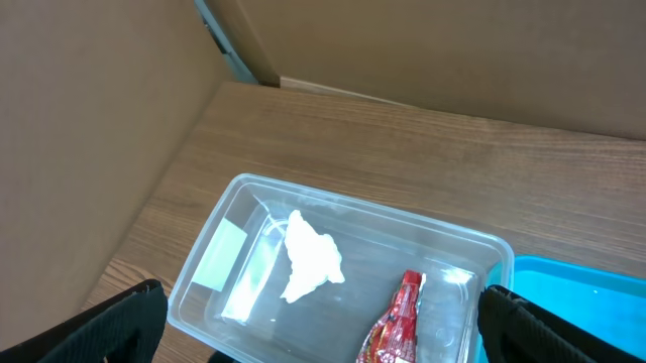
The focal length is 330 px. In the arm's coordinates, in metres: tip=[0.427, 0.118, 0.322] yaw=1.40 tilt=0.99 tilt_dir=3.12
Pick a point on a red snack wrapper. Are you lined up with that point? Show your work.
Red snack wrapper: pixel (389, 347)
Going straight down, the gripper lands at: (380, 349)
Offset right in the image ≈ 0.010 m
Offset up in the image ≈ 0.002 m
Image right, in the arm's axes = (cos(yaw), sin(yaw)) = (cos(1.40), sin(1.40)) = (0.170, 0.985)
Image up, in the arm's axes = (-sin(yaw), cos(yaw)) = (-0.985, 0.170)
Move = offset right × image right + offset up × image up = 0.010 × (0.170, 0.985) + 0.002 × (-0.985, 0.170) = (0.000, 0.010) m
New position = tip + move = (0.427, 0.118) + (0.000, 0.010) = (0.427, 0.128) m
Distance to move = √(0.000² + 0.010²) = 0.010 m
Lined up (within 0.02 m)? 0.010 < 0.02, so yes
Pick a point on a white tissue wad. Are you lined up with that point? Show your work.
White tissue wad: pixel (313, 252)
Going straight down, the gripper lands at: (380, 349)
Offset right in the image ≈ -0.071 m
Offset up in the image ≈ 0.104 m
Image right, in the arm's axes = (cos(yaw), sin(yaw)) = (cos(1.40), sin(1.40)) = (0.170, 0.985)
Image up, in the arm's axes = (-sin(yaw), cos(yaw)) = (-0.985, 0.170)
Move = offset right × image right + offset up × image up = -0.071 × (0.170, 0.985) + 0.104 × (-0.985, 0.170) = (-0.115, -0.052) m
New position = tip + move = (0.427, 0.118) + (-0.115, -0.052) = (0.312, 0.066) m
Distance to move = √((-0.115)² + (-0.052)²) = 0.126 m
Lined up (within 0.02 m)? 0.126 ≥ 0.02, so no
